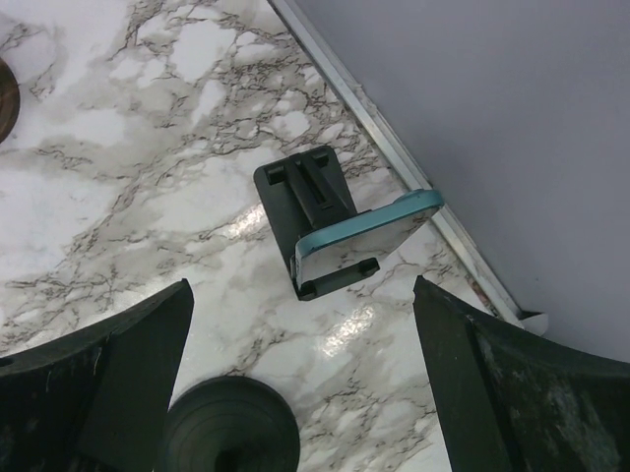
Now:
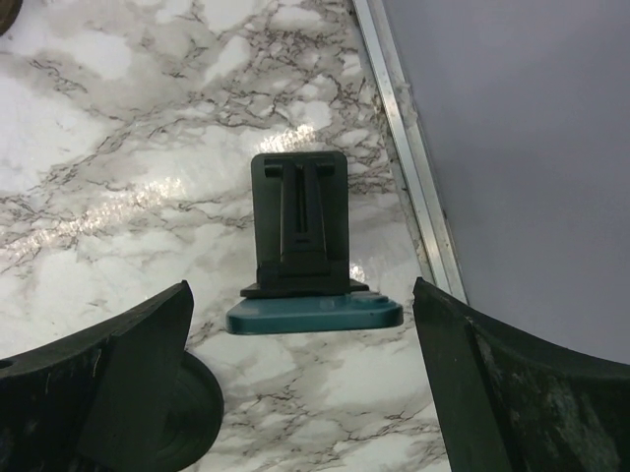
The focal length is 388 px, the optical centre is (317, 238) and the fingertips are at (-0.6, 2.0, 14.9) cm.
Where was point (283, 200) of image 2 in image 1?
[296, 187]
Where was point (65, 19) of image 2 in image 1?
[60, 108]
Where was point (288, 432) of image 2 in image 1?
[367, 427]
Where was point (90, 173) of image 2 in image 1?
[110, 233]
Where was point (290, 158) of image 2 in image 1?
[288, 160]
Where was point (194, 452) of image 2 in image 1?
out of view
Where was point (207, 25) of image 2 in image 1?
[182, 78]
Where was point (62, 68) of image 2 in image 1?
[65, 148]
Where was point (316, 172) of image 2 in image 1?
[315, 162]
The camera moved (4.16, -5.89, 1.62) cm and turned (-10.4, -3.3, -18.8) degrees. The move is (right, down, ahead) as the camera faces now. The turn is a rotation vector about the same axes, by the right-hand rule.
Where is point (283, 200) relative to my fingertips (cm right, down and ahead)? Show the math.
Same point in image 1: (296, 187)
Lens distortion: small
Corrected for the turn = (296, 187) rotated by (10.4, 3.3, 18.8) degrees = (348, 113)
Shift in y = 113 - 200 = -87 px
Pixels from centre = 113 - 238 = -125 px
Depth = (focal length × move down - pixels from centre × move ahead) / shift = (388 × (-5.89) - (-125) × 1.62) / (-87) = (-2285.32 - (-202.5)) / (-87) = -2082.82 / (-87) = 23.9 cm
Right of the camera = (x - centre x) × depth / focal length = (283 - 317) × 23.9 / 388 = -2.1 cm
Down from the camera = (y - centre y) × depth / focal length = (200 - 238) × 23.9 / 388 = -2.3 cm
Offset = (right, down, depth) - fingertips = (-2.1, -2.3, 23.9) - (-0.6, 2.0, 14.9) = (-1.5, -4.3, 9.0) cm
Between the fingers? no
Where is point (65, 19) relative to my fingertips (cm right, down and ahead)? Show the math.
Same point in image 1: (60, 108)
Lens distortion: small
Corrected for the turn = (60, 108) rotated by (10.4, 3.3, 18.8) degrees = (137, -50)
Shift in x = 137 - 65 = 72 px
Pixels from centre = 137 - 317 = -180 px
Depth = (focal length × move right - pixels from centre × move ahead) / shift = (388 × 4.16 - (-180) × 1.62) / 72 = (1614.08 - (-291.6)) / 72 = 1905.68 / 72 = 26.5 cm
Right of the camera ≈ -17.5 cm
Down from the camera ≈ -15.3 cm
Offset = (right, down, depth) - fingertips = (-17.5, -15.3, 26.5) - (-0.6, 2.0, 14.9) = (-16.9, -17.3, 11.6) cm
Between the fingers? no
